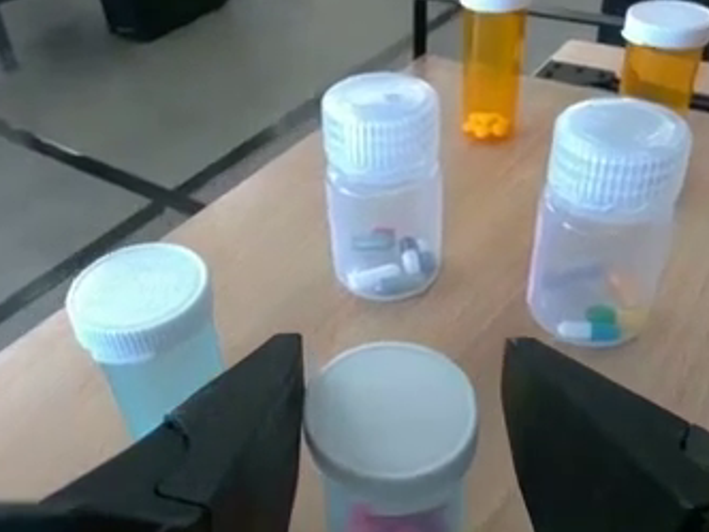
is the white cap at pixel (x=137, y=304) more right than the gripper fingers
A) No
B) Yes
A
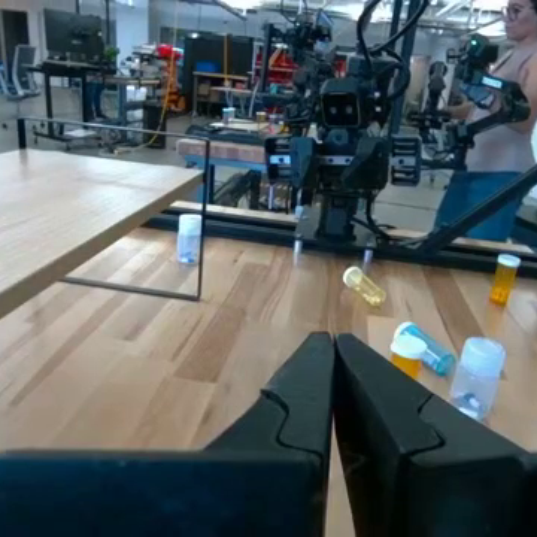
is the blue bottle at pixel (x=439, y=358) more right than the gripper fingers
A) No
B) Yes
B
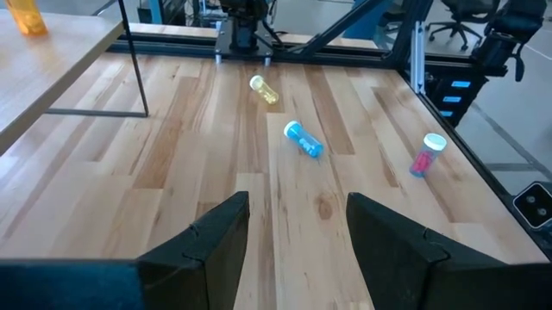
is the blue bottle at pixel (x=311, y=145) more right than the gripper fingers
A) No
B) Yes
B
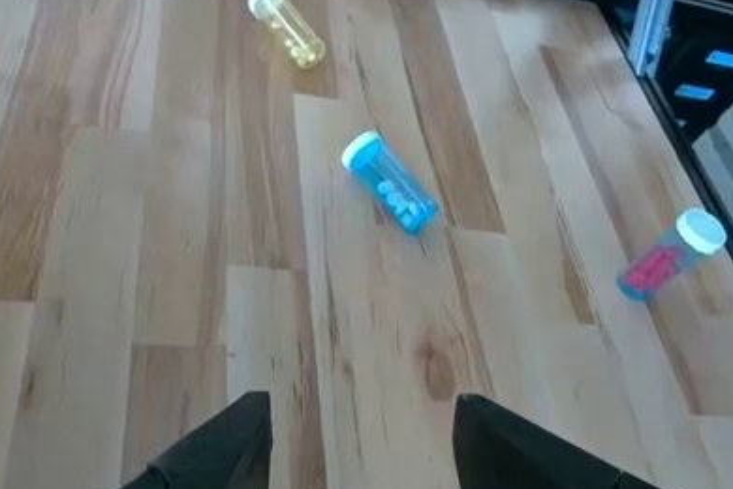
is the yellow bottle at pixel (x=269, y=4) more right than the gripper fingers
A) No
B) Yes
A
